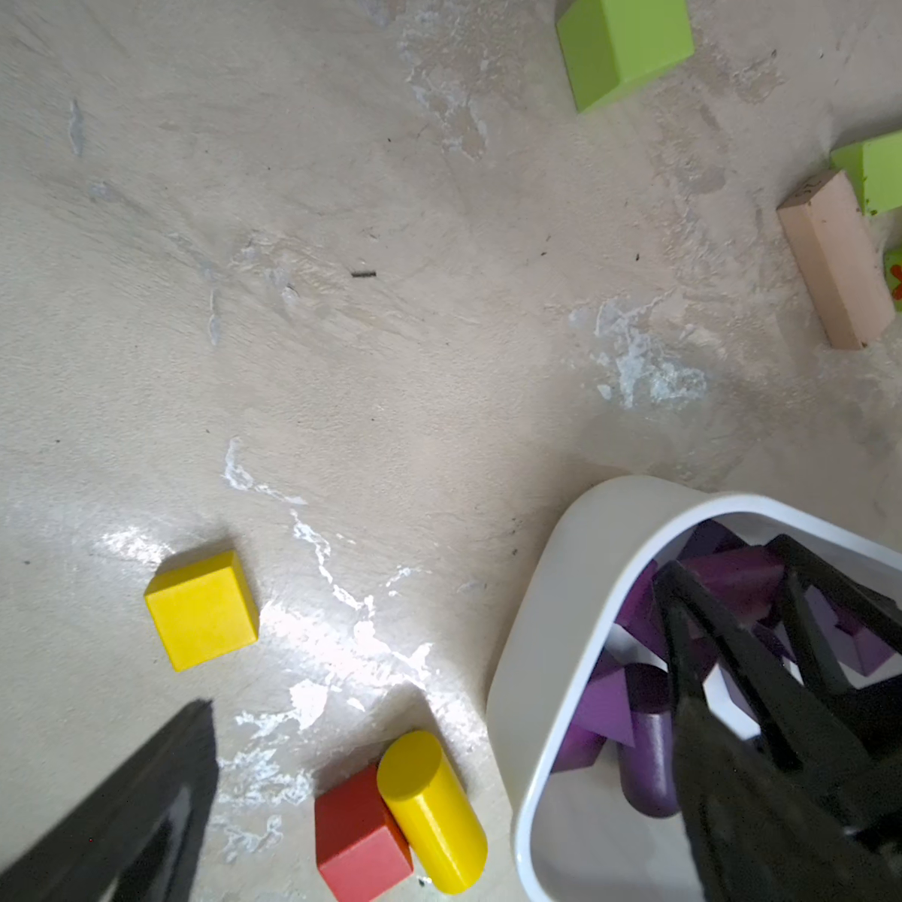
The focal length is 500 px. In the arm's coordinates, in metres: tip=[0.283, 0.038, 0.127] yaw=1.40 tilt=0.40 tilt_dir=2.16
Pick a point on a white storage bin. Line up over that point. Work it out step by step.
White storage bin: at (588, 853)
Spot straight below the gripper: (364, 518)
Error right in the picture ≈ 0.081 m
Error up in the picture ≈ -0.129 m
Picture right, in the arm's axes = (cos(yaw), sin(yaw)) = (cos(1.40), sin(1.40)) = (0.170, 0.985)
Picture up, in the arm's axes = (-sin(yaw), cos(yaw)) = (-0.985, 0.170)
Move = error right × picture right + error up × picture up = 0.081 × (0.170, 0.985) + (-0.129) × (-0.985, 0.170) = (0.141, 0.058) m
New position = tip + move = (0.283, 0.038) + (0.141, 0.058) = (0.424, 0.096) m
Distance to move = √(0.141² + 0.058²) = 0.152 m
Already lined up (within 0.02 m)? 0.152 ≥ 0.02, so no
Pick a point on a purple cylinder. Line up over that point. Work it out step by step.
Purple cylinder: at (644, 759)
Spot straight below the gripper: (364, 518)
Error right in the picture ≈ 0.117 m
Error up in the picture ≈ -0.110 m
Picture right, in the arm's axes = (cos(yaw), sin(yaw)) = (cos(1.40), sin(1.40)) = (0.170, 0.985)
Picture up, in the arm's axes = (-sin(yaw), cos(yaw)) = (-0.985, 0.170)
Move = error right × picture right + error up × picture up = 0.117 × (0.170, 0.985) + (-0.110) × (-0.985, 0.170) = (0.128, 0.097) m
New position = tip + move = (0.283, 0.038) + (0.128, 0.097) = (0.411, 0.135) m
Distance to move = √(0.128² + 0.097²) = 0.161 m
Already lined up (within 0.02 m)? 0.161 ≥ 0.02, so no
